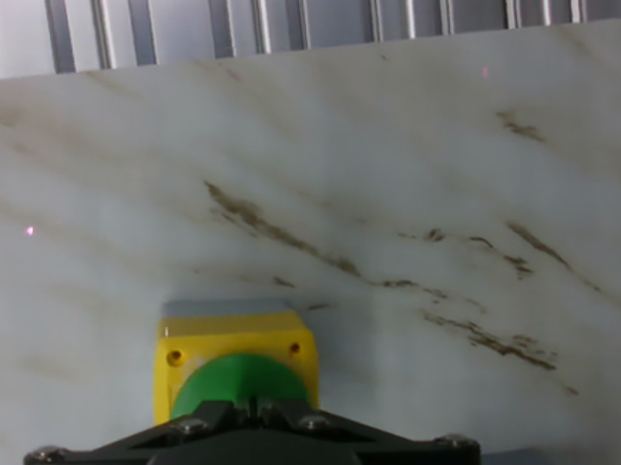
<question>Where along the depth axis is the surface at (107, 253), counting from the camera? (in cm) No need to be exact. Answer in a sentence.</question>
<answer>Along the camera's viewing axis, the surface at (107, 253) is 33 cm out.</answer>
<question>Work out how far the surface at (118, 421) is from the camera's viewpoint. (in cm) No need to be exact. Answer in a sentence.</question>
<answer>The camera is separated from the surface at (118, 421) by 35 cm.</answer>
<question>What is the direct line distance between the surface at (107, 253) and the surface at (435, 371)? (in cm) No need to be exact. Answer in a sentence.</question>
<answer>In the real scene, the surface at (107, 253) and the surface at (435, 371) are separated by 20 cm, point to point.</answer>
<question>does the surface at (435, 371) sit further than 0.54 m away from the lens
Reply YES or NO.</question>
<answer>NO</answer>
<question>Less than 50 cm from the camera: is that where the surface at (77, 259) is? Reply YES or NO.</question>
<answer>YES</answer>
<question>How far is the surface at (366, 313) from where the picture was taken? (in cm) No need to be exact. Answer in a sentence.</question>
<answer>Along the camera's viewing axis, the surface at (366, 313) is 37 cm out.</answer>
